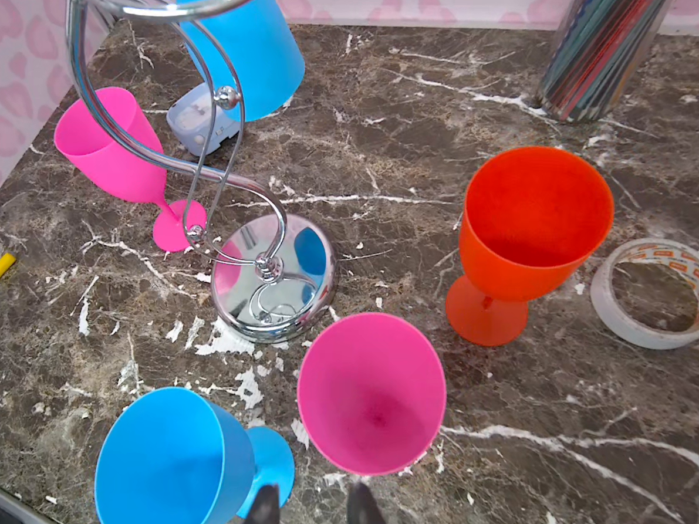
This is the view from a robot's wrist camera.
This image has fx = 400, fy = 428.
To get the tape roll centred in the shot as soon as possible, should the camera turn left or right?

right

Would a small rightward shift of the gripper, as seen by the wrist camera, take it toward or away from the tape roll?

toward

